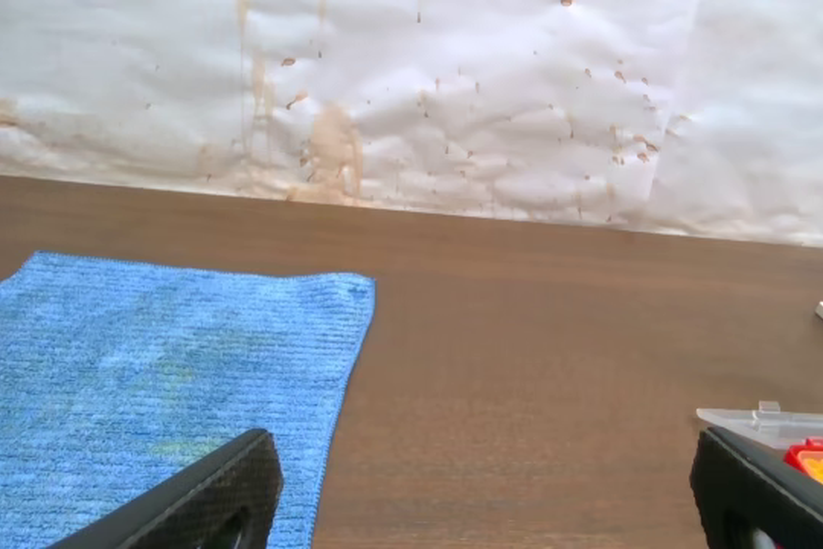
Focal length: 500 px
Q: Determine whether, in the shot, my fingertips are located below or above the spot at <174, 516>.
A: Above.
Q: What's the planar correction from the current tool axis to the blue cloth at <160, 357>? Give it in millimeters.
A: 229 millimeters left, 127 millimeters down.
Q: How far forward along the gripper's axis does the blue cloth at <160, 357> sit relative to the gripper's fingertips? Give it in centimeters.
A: 19.3 centimeters.
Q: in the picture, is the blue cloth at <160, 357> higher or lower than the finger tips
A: Higher.
